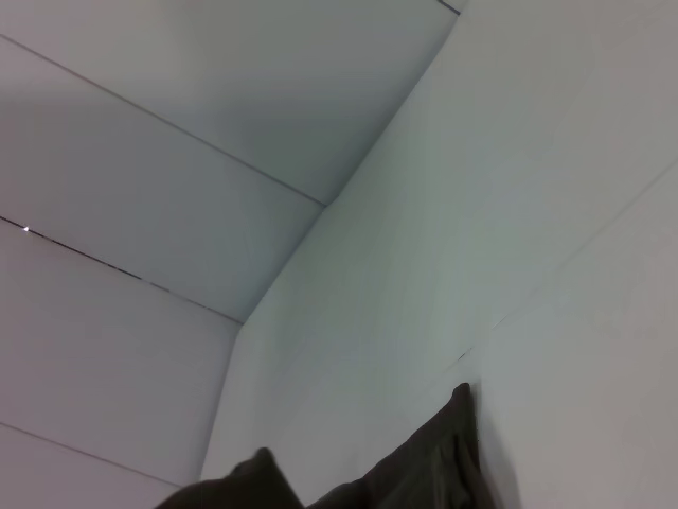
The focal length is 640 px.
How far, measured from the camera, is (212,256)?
48.51 inches

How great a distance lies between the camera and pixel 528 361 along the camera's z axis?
42.7 centimetres

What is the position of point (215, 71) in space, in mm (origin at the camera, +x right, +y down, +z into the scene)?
(-199, -284, 989)

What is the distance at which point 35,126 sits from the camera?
1.071 meters

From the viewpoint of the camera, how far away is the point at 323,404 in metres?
0.722

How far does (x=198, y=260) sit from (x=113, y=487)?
1.397 feet

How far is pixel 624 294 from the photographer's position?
37.6 cm

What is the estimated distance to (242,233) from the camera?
1.191 meters

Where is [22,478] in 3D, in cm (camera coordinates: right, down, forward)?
(-48.1, 33.1, 96.6)

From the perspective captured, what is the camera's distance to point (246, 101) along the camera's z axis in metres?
1.017

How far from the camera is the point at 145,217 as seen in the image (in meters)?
1.182

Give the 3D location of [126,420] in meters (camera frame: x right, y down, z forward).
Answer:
(-0.372, 0.278, 1.101)

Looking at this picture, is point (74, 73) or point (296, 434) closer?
point (296, 434)

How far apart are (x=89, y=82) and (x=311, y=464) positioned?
699 mm

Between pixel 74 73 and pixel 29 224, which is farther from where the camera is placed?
pixel 29 224

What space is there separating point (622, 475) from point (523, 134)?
0.342 meters

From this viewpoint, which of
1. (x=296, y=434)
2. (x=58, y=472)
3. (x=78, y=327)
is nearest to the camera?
(x=296, y=434)

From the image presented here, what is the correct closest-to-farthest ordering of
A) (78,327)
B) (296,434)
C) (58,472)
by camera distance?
(296,434), (58,472), (78,327)

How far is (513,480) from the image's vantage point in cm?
38.8

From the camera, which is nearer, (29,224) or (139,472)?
(139,472)

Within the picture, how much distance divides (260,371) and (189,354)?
25.8 cm

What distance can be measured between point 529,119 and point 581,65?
0.206 ft

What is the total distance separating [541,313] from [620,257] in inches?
2.66
